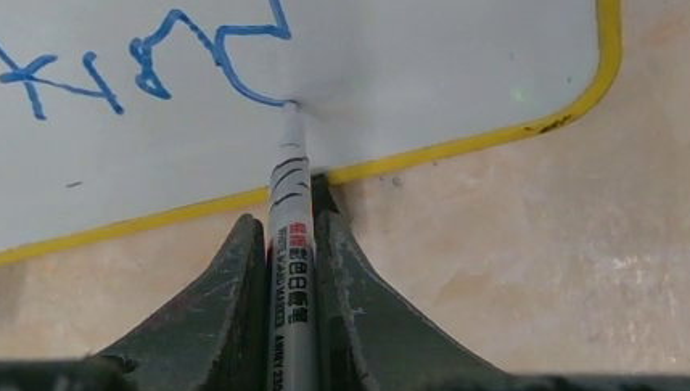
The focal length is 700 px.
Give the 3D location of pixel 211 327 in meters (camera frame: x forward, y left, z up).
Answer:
(0.085, 0.016, -0.016)

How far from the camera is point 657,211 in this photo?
25.0 centimetres

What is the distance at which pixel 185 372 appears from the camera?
0.070m

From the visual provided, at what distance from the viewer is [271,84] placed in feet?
0.658

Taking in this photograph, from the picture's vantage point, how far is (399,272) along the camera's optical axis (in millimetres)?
262

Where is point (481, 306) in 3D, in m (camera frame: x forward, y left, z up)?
(0.258, -0.049, -0.039)

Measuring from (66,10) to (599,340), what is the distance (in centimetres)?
20.4

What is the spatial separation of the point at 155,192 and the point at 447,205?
10.6cm

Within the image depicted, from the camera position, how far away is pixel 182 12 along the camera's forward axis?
181mm

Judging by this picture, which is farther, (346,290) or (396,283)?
(396,283)

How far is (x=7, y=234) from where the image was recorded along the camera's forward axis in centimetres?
24.8

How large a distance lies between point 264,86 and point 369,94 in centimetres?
3.1

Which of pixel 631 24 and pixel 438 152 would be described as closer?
pixel 438 152

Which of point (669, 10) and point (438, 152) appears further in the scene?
point (669, 10)

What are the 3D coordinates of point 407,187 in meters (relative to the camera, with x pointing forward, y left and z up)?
(0.263, -0.023, 0.003)

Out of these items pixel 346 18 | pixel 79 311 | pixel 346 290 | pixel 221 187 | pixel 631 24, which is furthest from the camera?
pixel 79 311

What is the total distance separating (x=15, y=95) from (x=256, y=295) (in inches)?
5.51

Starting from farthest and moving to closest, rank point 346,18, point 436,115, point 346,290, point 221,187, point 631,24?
point 631,24 > point 221,187 > point 436,115 > point 346,18 > point 346,290

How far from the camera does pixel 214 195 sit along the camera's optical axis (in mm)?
236

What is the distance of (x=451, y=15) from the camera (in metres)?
0.184

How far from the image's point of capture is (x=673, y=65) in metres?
0.251

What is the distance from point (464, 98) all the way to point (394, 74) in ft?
0.076

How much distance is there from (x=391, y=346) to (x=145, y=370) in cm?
2.7
